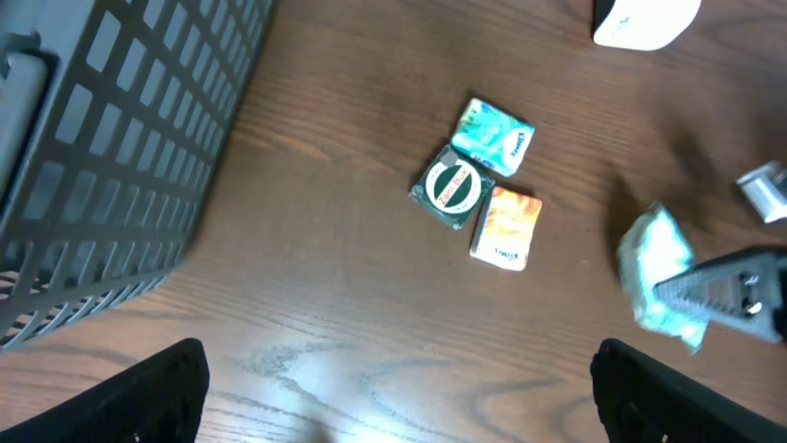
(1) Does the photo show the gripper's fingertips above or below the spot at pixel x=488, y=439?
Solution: Above.
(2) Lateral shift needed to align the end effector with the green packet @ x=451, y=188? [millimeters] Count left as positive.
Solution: -55
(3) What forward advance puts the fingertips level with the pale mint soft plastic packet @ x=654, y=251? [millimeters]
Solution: 228
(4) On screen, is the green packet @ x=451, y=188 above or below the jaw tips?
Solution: Above.
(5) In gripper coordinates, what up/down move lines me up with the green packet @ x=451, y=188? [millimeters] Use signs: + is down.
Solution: 74
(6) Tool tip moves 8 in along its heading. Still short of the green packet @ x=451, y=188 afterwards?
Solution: Yes.
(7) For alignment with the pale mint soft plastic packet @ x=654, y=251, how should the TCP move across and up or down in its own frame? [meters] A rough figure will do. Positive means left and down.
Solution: -0.22, 0.10
